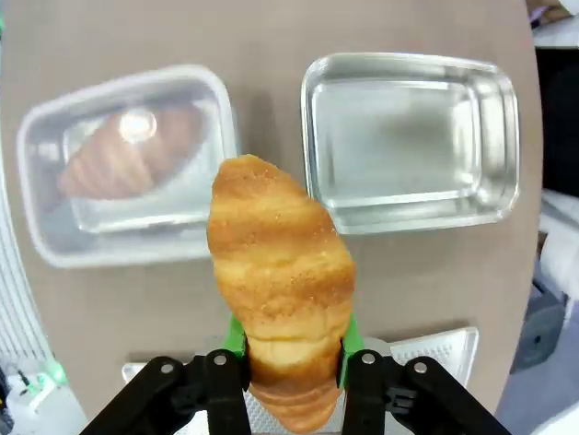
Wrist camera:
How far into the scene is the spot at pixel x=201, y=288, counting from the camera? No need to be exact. 0.31 meters
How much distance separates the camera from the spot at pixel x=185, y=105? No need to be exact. 0.25 meters
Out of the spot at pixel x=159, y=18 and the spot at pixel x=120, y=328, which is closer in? the spot at pixel x=159, y=18
